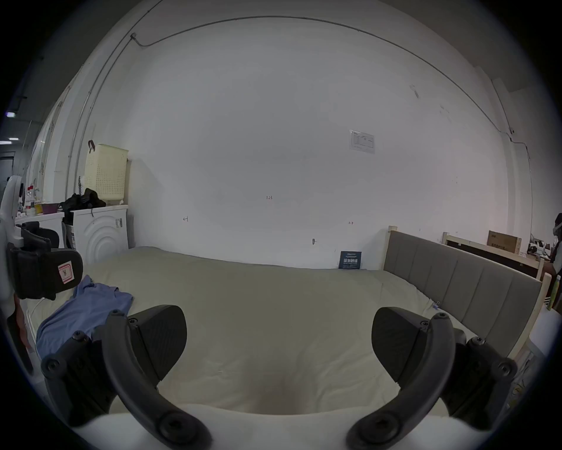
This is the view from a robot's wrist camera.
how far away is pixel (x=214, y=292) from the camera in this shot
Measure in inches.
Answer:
27.7 in from the camera.
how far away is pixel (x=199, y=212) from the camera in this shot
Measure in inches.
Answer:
45.9 in from the camera.
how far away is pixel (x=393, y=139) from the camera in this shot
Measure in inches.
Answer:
43.3 in from the camera.
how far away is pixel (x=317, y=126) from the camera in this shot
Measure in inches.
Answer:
43.0 in from the camera.
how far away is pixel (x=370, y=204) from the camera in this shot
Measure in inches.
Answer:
46.0 in from the camera.
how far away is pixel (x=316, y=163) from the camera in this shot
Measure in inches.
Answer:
44.5 in from the camera.
